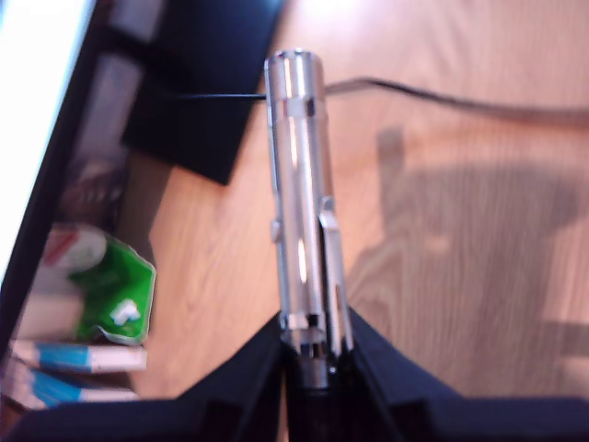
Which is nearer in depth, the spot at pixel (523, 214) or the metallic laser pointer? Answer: The metallic laser pointer.
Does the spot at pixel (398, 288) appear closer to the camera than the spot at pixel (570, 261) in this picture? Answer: No.
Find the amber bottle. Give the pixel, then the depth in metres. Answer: Not found.
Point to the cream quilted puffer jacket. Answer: Cream quilted puffer jacket not found.
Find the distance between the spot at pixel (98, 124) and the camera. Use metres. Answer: Approximately 0.434 m.
